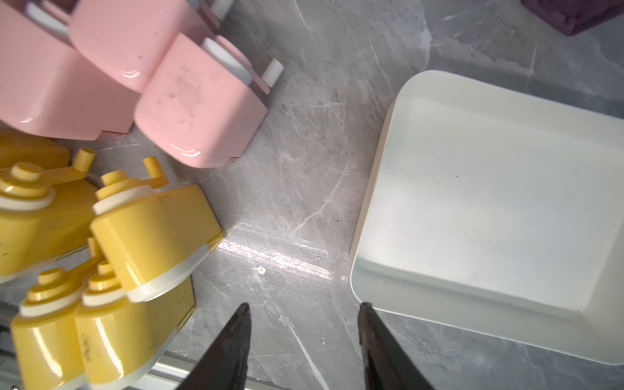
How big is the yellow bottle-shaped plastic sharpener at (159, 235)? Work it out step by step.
Actual size ≈ 7.9 cm
Edges: (129, 178), (183, 279)
Size in the image = √((183 - 129)² + (279 - 178)²) = 115 px
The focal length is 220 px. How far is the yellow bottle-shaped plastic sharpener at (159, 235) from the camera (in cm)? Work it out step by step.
Depth = focal length · actual size / size in the image = 220 · 7.9 / 115 = 15.1 cm
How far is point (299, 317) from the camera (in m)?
0.239
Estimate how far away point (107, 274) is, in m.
0.164
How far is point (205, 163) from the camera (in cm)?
14.8
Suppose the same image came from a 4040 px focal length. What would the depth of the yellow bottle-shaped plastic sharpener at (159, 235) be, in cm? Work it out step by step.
Depth = focal length · actual size / size in the image = 4040 · 7.9 / 115 = 277.5 cm
